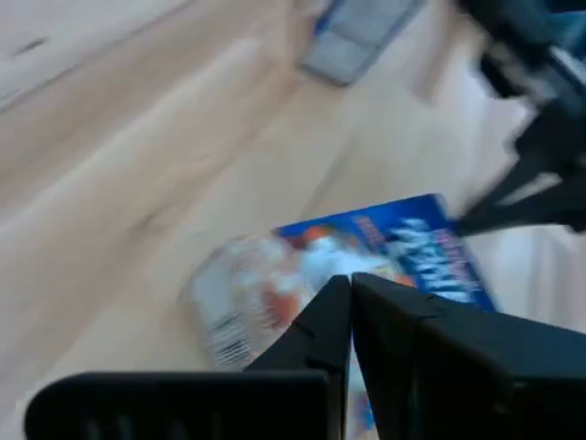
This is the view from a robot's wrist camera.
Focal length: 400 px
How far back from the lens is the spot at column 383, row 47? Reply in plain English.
It's roughly 24.4 centimetres from the lens.
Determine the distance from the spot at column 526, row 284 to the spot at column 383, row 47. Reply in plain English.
The distance is about 19.0 centimetres.
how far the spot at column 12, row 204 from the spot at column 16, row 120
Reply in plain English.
About 3.6 centimetres apart.
